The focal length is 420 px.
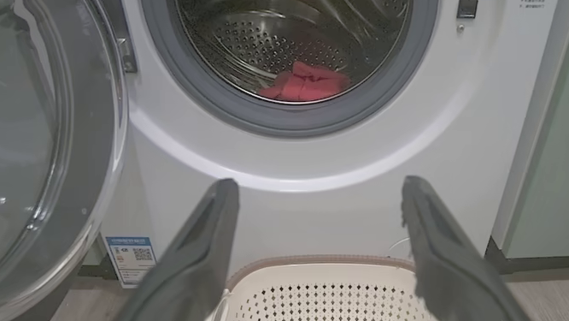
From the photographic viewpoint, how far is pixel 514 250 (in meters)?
0.654

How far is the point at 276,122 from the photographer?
56.9 centimetres

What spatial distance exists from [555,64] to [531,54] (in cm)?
5.6

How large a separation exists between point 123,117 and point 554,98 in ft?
1.644

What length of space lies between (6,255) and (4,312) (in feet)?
0.242

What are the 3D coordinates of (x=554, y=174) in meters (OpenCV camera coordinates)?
(0.386, 0.021, 0.563)

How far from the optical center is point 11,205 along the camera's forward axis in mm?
355

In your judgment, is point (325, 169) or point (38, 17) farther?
point (325, 169)

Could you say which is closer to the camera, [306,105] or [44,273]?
[44,273]

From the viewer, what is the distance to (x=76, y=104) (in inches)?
15.23

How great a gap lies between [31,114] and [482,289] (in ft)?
1.273

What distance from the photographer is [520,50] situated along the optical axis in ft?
1.494

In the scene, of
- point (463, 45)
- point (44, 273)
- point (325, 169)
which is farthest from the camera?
point (325, 169)

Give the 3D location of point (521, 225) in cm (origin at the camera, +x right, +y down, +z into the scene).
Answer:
(36.8, 10.2, 62.1)

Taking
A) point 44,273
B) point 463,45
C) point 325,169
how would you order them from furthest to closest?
1. point 325,169
2. point 463,45
3. point 44,273

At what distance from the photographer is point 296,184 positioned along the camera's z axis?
0.608 m

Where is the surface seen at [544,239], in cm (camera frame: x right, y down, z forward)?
(41.7, 12.8, 63.8)

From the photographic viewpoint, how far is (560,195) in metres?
0.585

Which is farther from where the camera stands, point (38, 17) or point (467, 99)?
point (467, 99)

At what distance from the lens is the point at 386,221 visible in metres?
0.623

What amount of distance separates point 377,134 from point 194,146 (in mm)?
248

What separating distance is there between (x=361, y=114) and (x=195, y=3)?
0.808 ft

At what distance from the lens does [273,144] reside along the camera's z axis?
1.910ft
